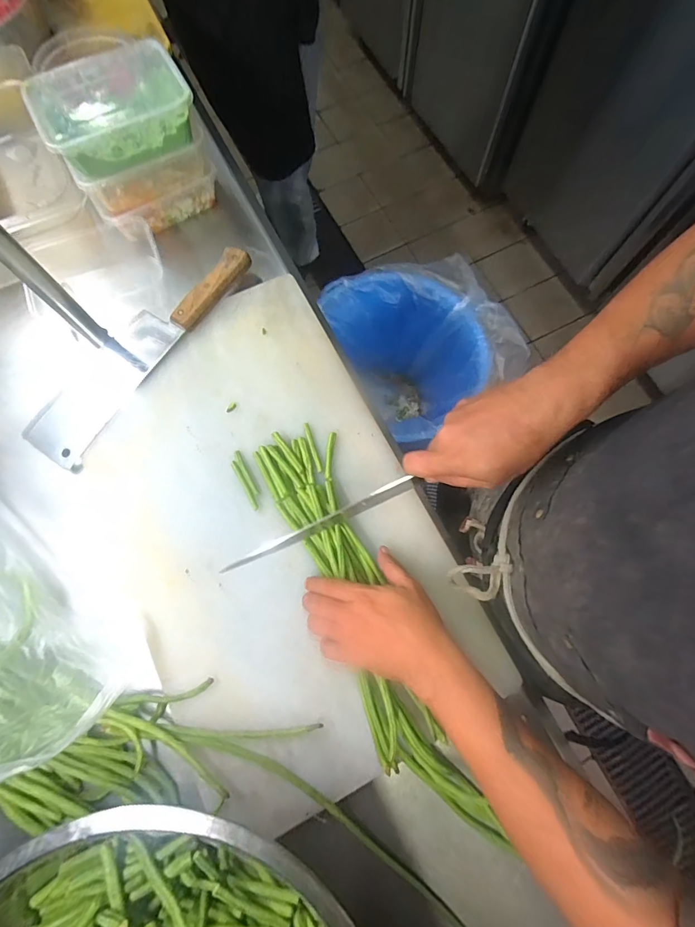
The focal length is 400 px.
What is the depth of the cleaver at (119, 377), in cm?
51.9
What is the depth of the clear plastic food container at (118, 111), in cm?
48.7
